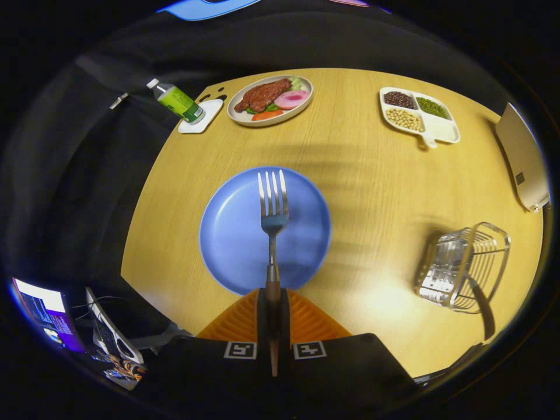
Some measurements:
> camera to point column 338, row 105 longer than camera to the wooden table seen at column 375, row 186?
Yes.
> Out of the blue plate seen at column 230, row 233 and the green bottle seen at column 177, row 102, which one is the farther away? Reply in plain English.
The green bottle is deeper.
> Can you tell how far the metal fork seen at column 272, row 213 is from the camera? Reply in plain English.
That's 6.6 inches.
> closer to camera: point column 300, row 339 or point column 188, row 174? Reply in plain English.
It looks like point column 300, row 339 is nearer.
